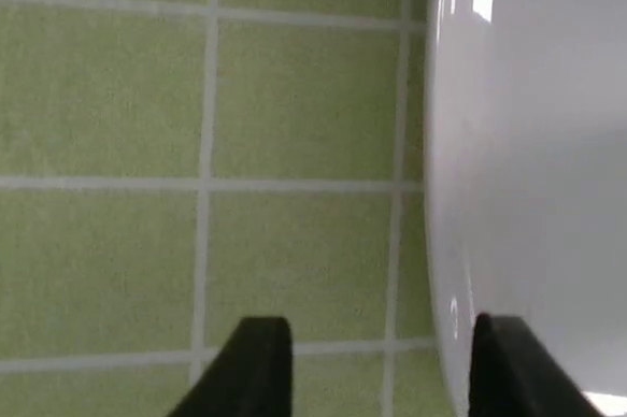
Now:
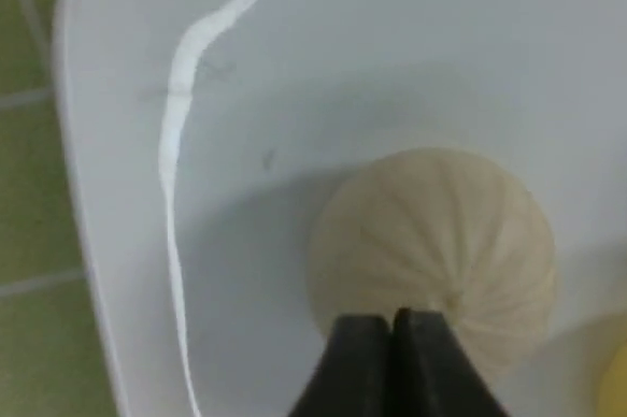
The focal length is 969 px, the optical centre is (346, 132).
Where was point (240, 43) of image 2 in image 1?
out of view
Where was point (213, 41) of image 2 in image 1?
out of view
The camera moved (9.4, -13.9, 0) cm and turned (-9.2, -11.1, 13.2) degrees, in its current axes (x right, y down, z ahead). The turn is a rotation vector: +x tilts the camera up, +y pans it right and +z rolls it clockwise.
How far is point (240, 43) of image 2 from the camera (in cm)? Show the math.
In image 1: out of view, so can't triangulate
Depth ≈ 20.4 cm
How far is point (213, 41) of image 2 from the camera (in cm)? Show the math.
In image 1: out of view, so can't triangulate
Depth ≈ 20.2 cm
